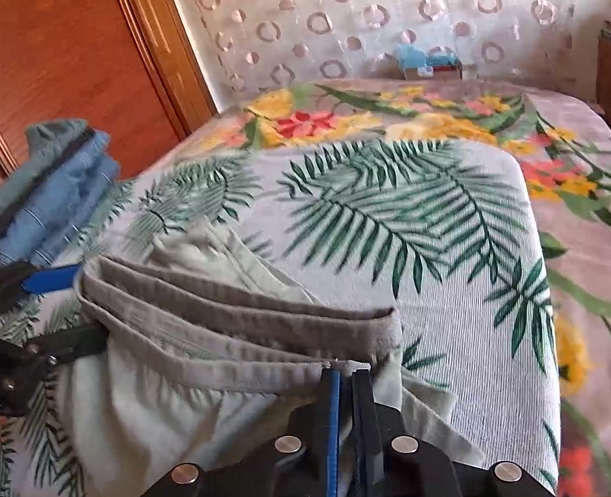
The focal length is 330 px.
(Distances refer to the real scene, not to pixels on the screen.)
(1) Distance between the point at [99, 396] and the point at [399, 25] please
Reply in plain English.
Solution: From the point at [99, 396] to the point at [399, 25] it is 195.2 centimeters.
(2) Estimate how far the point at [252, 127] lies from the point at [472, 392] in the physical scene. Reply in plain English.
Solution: distance from the point at [472, 392] to the point at [252, 127] is roughly 109.1 centimeters
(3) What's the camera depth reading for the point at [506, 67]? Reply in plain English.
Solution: Looking through the camera, the point at [506, 67] is about 135.4 centimeters away.
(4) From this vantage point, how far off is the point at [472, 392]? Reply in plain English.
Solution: In camera coordinates, the point at [472, 392] has a depth of 11.7 centimeters.
